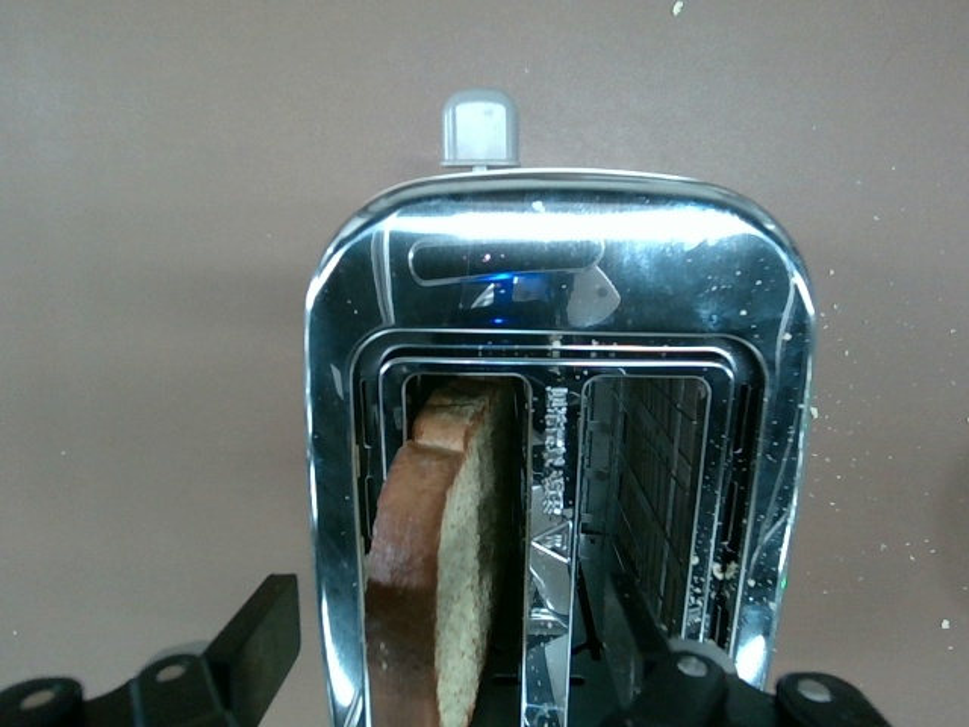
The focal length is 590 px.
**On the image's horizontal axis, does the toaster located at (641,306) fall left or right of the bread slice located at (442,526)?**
right

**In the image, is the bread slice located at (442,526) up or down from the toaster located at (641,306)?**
down

